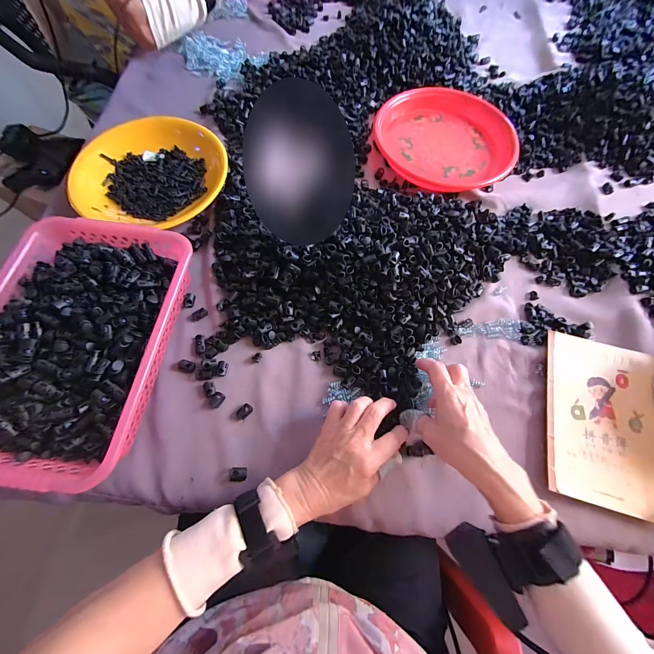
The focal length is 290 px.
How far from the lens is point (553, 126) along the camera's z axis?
0.560 metres

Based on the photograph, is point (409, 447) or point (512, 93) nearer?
point (409, 447)

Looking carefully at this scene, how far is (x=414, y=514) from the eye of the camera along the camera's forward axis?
0.342 m

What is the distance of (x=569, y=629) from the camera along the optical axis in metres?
0.216

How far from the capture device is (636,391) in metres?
0.386

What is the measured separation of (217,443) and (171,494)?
0.226ft

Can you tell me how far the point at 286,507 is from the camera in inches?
11.03

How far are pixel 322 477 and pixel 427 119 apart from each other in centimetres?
65.2

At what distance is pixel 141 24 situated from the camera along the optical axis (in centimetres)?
55.8

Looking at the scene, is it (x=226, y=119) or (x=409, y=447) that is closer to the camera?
(x=409, y=447)

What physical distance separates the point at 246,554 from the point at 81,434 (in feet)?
0.696

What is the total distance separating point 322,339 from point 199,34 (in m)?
0.777

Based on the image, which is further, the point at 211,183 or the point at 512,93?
the point at 512,93

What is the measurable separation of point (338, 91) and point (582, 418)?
682 mm

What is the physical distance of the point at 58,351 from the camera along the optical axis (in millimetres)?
327

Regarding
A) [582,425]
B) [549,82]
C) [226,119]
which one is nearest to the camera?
[582,425]

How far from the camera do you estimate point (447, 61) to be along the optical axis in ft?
2.040

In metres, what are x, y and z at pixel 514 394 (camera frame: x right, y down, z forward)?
(0.252, 0.091, 0.392)

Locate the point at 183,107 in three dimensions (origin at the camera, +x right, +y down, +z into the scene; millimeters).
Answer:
(-287, -440, 583)

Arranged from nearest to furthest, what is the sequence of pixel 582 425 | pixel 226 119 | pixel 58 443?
pixel 58 443 < pixel 582 425 < pixel 226 119

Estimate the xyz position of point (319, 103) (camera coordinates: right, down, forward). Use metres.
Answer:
(-0.014, -0.429, 0.560)

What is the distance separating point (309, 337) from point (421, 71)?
620 millimetres

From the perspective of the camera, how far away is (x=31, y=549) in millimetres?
1102
